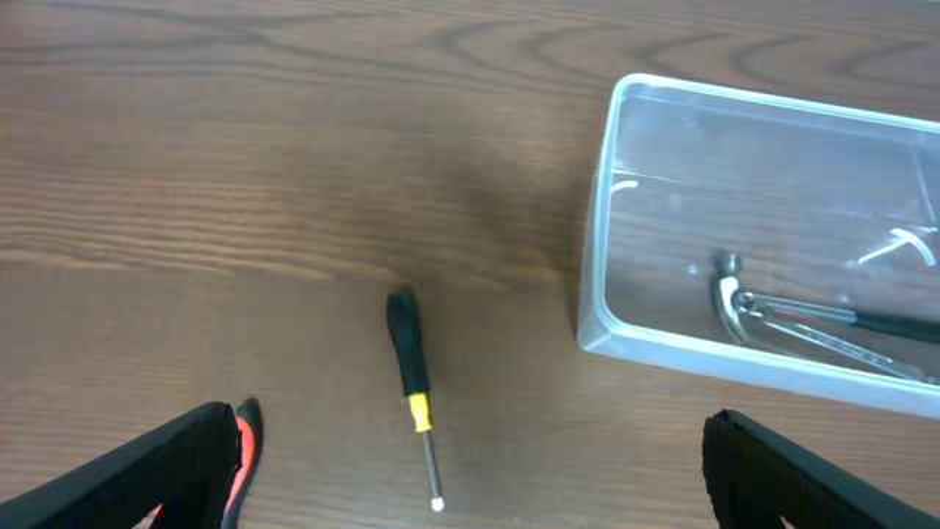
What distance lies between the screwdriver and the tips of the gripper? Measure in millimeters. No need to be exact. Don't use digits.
Two hundred fifty-three millimetres.
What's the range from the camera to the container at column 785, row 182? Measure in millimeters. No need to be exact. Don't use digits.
Four hundred three millimetres.
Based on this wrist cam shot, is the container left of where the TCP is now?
Nope.
